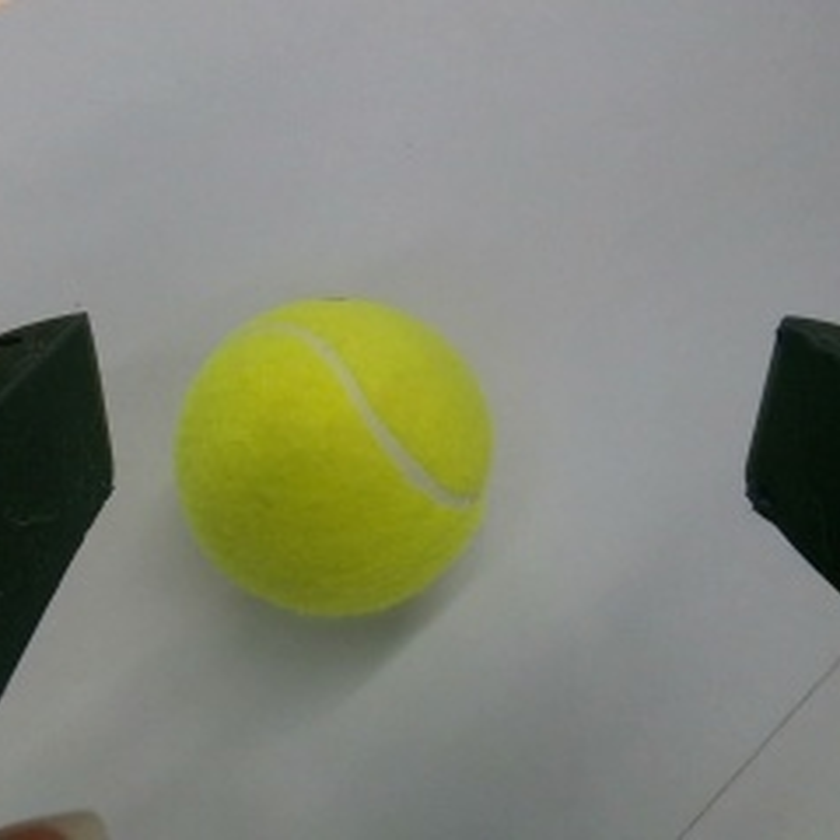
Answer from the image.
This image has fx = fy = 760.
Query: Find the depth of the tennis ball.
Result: 13.1 cm.
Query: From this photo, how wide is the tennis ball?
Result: 6.1 cm.
